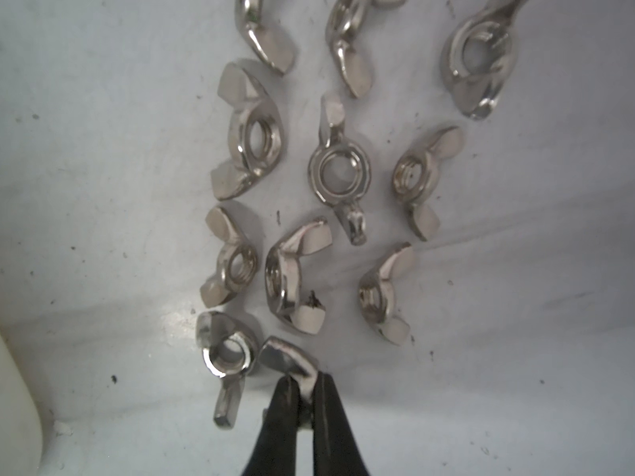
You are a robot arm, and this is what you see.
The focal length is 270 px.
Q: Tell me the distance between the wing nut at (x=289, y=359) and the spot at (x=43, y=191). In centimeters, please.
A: 10.3 centimeters
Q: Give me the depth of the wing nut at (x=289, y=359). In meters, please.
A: 0.095 meters
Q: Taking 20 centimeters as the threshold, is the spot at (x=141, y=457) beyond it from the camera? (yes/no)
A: No
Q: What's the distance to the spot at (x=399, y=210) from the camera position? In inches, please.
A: 3.6 inches
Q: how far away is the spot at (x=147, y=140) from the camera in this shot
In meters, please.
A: 0.088 meters
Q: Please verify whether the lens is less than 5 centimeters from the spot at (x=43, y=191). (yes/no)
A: No
